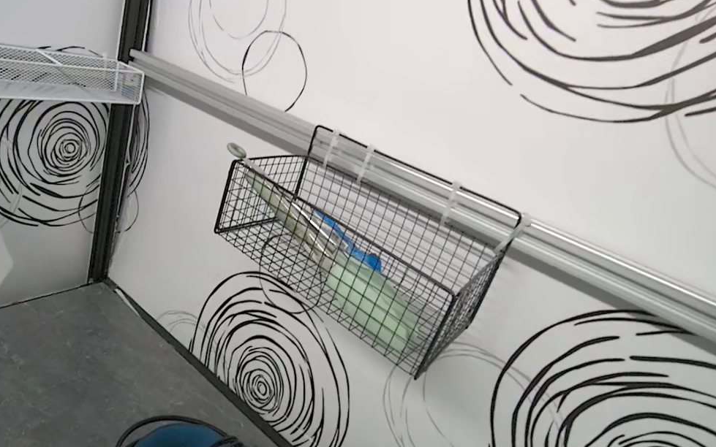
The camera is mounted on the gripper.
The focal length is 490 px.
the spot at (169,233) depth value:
0.87 m
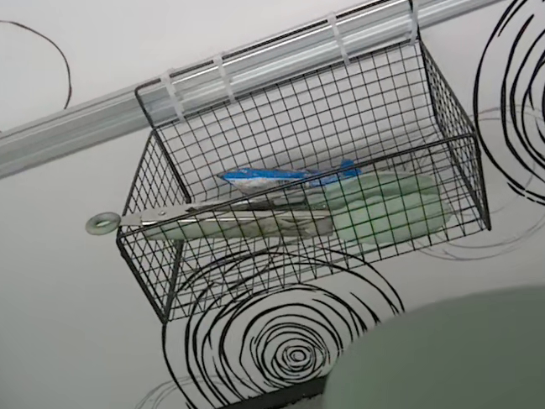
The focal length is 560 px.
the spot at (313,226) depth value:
0.41 m
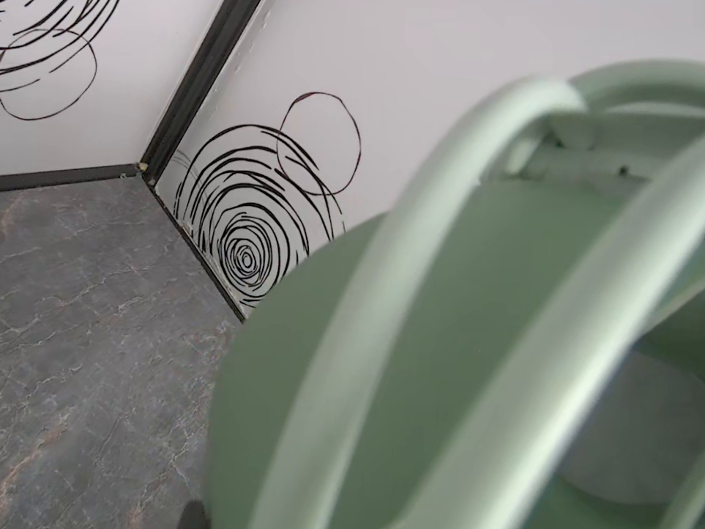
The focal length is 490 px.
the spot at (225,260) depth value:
0.71 m
